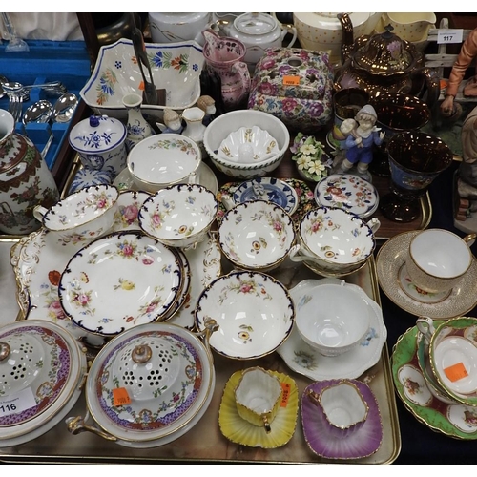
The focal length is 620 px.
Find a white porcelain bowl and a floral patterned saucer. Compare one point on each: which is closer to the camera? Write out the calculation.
White porcelain bowl: at (129, 76), depth ≈ 118.1 cm
Floral patterned saucer: at (120, 282), depth ≈ 86.3 cm
Compare the depths: 86.3 < 118.1
Closer: floral patterned saucer
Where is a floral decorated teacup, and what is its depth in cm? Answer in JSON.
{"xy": [334, 241], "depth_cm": 93.0}
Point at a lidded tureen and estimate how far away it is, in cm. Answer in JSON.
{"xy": [149, 384], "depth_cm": 70.6}
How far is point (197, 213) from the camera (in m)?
0.930
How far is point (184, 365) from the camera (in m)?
0.724
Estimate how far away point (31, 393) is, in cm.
71.6
